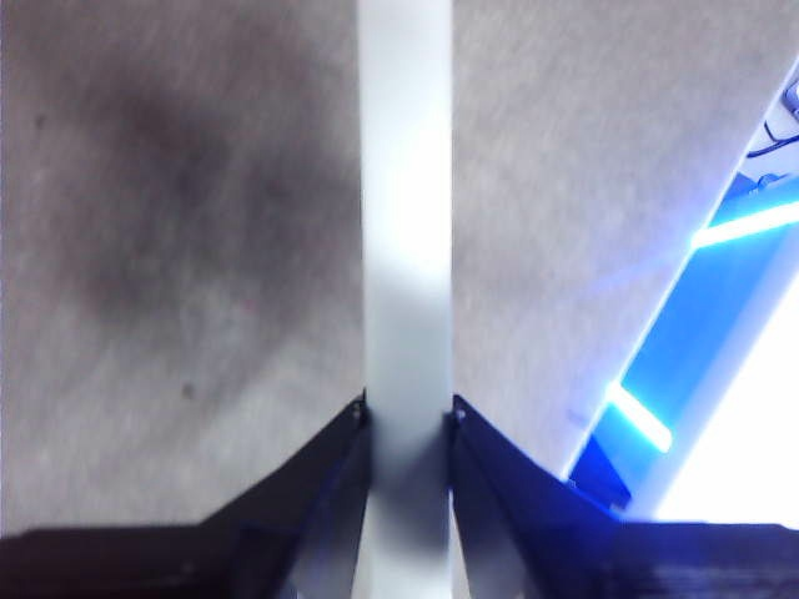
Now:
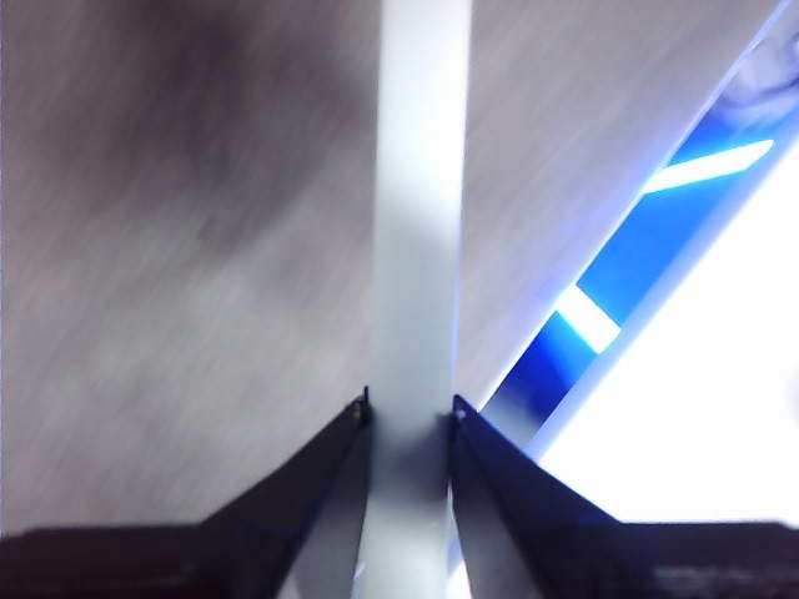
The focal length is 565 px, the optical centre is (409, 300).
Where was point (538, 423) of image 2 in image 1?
hidden
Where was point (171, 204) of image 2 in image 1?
[145, 371]
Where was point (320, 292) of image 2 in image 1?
hidden
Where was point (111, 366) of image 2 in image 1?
hidden
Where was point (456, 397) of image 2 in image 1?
on the gripper
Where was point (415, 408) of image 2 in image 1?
moved
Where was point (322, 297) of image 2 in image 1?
hidden
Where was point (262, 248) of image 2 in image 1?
[246, 409]
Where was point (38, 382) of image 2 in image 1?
hidden
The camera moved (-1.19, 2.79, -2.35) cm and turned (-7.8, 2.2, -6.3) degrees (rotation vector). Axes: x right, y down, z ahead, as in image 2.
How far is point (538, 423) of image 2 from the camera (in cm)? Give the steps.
Same point in image 1: hidden, so can't triangulate
Estimated depth ≈ 27.0 cm
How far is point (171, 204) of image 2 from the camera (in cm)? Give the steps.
Same point in image 1: (145, 371)
Lens distortion: small
With the camera's turn undone = (145, 371) rotated by (7.8, -2.2, 6.3) degrees = (117, 264)
Disparity in y = 264 − 204 = 60 px
Pixels from centre = 264 − 300 = -36 px
Depth = (focal length × move down − pixels from centre × move ahead) ÷ disparity = (565 × 2.79 − (-36) × (-2.35)) ÷ 60 = (1576.35 − 84.6) ÷ 60 = 1491.75 ÷ 60 = 24.9 cm
